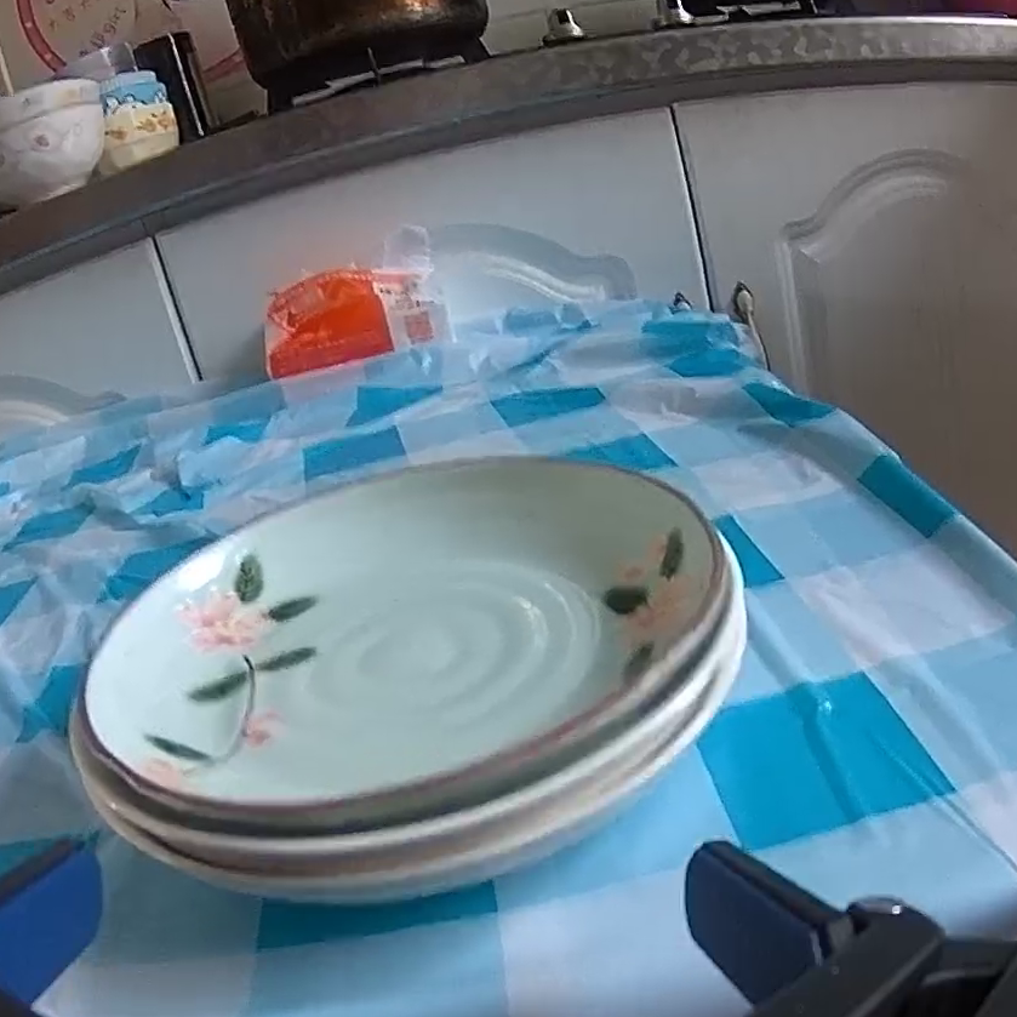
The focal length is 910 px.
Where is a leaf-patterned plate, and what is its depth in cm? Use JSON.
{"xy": [399, 647], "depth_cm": 24.8}
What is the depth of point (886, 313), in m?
0.639
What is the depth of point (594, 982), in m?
0.163
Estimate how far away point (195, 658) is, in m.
0.257
